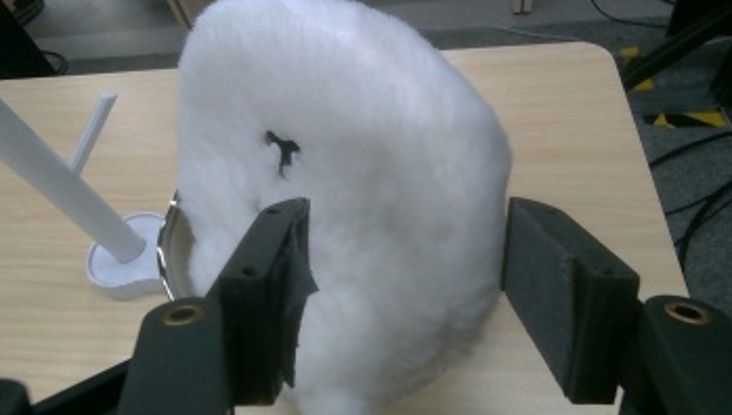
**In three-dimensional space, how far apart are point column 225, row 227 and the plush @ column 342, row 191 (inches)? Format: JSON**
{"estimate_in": 3.4}

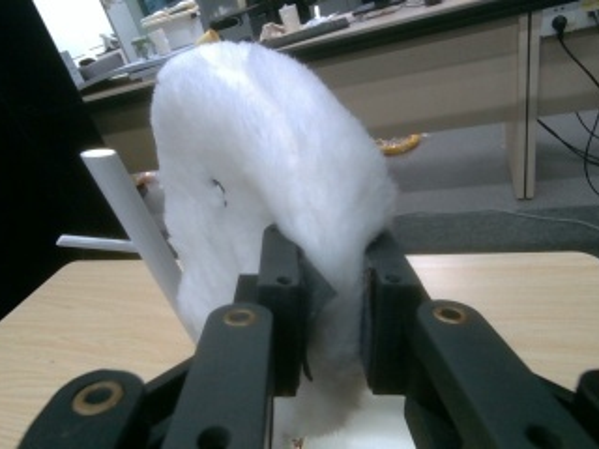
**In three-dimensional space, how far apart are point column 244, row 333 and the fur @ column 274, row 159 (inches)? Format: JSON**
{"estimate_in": 1.7}

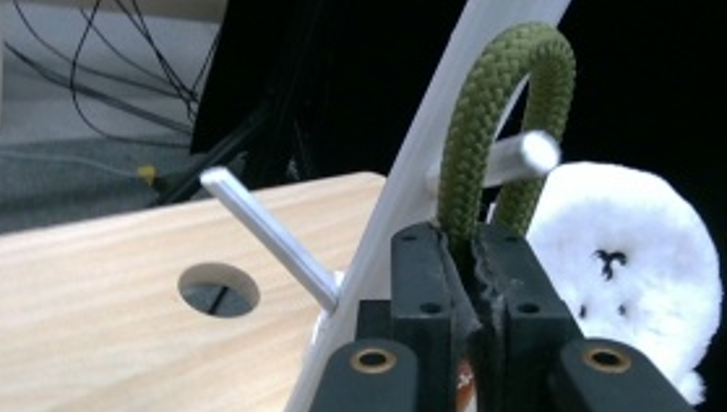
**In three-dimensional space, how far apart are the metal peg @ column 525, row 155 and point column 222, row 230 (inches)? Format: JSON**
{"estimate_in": 12.8}

